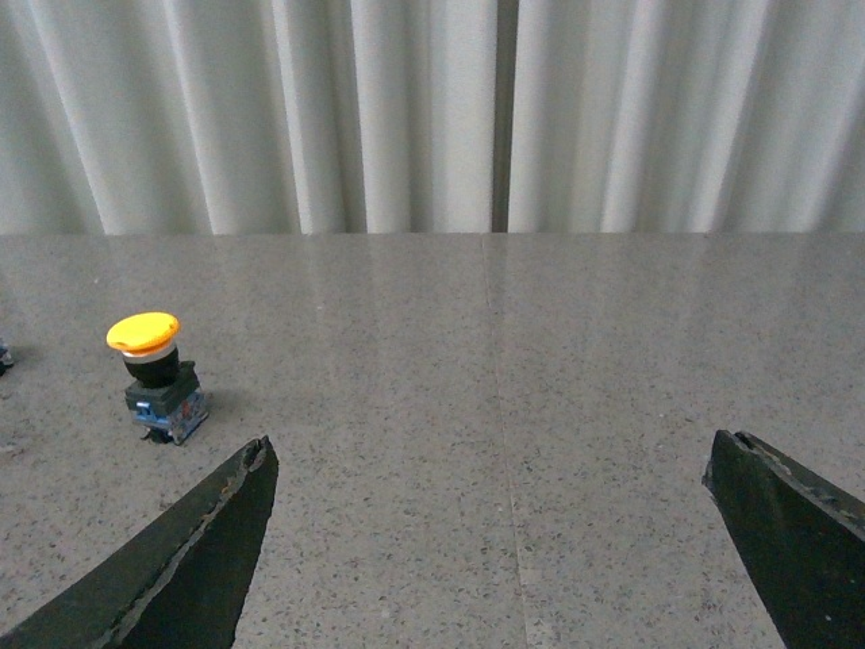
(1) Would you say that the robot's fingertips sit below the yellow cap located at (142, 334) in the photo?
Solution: Yes.
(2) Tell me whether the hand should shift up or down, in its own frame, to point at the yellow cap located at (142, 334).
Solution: It's down.
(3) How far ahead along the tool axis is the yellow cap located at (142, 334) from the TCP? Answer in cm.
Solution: 18.9 centimeters more.
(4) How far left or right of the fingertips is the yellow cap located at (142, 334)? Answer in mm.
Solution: Should be 175 millimeters to the left.
